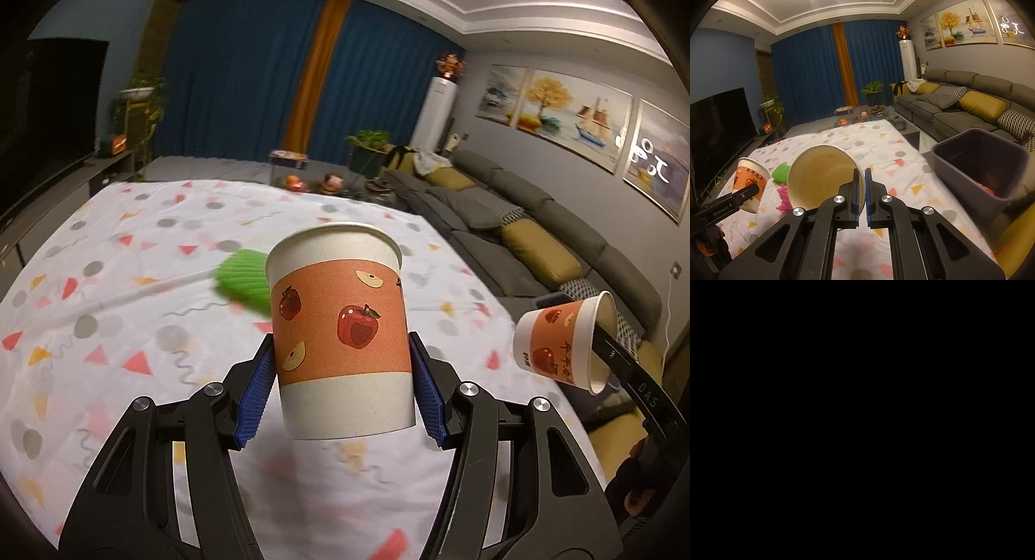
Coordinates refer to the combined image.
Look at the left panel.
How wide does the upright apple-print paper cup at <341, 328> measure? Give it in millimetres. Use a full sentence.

The true width of the upright apple-print paper cup at <341, 328> is 53 millimetres.

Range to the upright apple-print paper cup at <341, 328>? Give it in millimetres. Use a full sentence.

The upright apple-print paper cup at <341, 328> appears at a camera distance of 88 millimetres.

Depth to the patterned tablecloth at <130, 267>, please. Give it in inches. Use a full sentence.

Measured from the camera, the patterned tablecloth at <130, 267> is 9.5 inches away.

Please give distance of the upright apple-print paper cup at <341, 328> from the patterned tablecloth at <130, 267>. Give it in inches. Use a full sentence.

The direct distance between the upright apple-print paper cup at <341, 328> and the patterned tablecloth at <130, 267> works out to 11.8 inches.

